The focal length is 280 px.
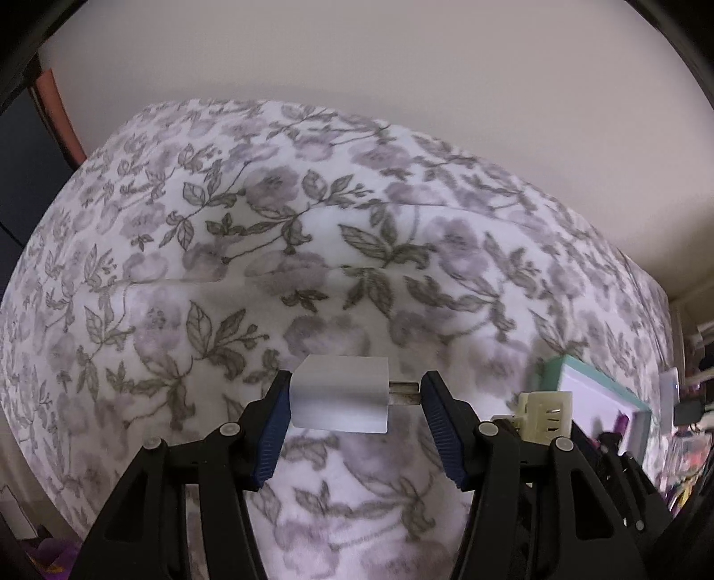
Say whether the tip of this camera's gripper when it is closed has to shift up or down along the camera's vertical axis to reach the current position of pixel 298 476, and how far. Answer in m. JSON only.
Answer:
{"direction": "down", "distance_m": 0.091}

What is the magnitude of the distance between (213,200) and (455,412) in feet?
0.985

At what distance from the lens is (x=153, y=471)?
0.167ft

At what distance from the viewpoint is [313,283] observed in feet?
0.729

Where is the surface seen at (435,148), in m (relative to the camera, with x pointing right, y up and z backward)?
(0.108, 0.214, -0.316)

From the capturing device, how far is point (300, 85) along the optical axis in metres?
0.318

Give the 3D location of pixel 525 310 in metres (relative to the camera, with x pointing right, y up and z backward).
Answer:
(0.170, -0.004, -0.238)

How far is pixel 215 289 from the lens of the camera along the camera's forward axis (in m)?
0.215

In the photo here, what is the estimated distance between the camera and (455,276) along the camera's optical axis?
0.242 metres

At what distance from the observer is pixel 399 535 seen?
0.521ft

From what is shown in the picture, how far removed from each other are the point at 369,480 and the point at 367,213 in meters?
0.235

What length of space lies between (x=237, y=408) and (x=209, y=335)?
64 mm

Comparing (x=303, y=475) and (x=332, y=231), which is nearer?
(x=303, y=475)

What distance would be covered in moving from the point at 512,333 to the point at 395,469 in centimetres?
16.1

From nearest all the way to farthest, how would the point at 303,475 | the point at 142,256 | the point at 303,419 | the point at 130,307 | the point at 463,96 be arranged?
1. the point at 303,419
2. the point at 303,475
3. the point at 130,307
4. the point at 142,256
5. the point at 463,96

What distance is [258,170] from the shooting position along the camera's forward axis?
0.911ft

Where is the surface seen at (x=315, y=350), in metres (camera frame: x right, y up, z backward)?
(-0.031, -0.034, -0.210)

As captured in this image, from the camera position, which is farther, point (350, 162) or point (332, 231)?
point (350, 162)

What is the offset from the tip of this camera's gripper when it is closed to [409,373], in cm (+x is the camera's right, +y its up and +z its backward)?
(4.2, -1.8, -7.9)

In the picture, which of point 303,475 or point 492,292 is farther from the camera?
point 492,292

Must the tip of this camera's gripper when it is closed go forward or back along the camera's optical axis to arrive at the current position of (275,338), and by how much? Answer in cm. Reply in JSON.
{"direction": "forward", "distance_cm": 8.0}

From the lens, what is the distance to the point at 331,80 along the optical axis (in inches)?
11.93

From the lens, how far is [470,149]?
0.324 metres

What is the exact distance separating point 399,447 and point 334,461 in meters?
0.050

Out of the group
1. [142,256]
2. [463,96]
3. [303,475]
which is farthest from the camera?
[463,96]

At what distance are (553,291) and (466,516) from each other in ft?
0.815

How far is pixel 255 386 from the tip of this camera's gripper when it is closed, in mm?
104
